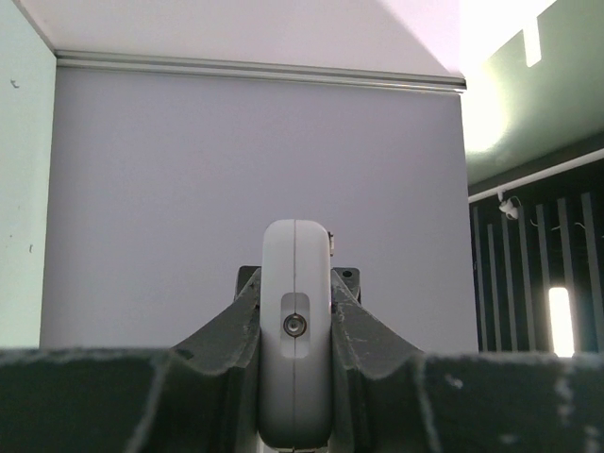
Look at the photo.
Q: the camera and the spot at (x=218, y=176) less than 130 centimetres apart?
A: Yes
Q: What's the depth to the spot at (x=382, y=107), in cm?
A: Looking through the camera, the spot at (x=382, y=107) is about 99.9 centimetres away.
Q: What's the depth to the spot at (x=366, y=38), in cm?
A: The distance between the lens and the spot at (x=366, y=38) is 85.8 centimetres.
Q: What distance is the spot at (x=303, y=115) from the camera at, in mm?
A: In camera coordinates, the spot at (x=303, y=115) has a depth of 960 millimetres.
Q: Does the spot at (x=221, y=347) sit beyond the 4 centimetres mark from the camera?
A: Yes
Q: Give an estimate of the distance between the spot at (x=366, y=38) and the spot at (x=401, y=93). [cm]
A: The distance from the spot at (x=366, y=38) to the spot at (x=401, y=93) is 20.3 centimetres.
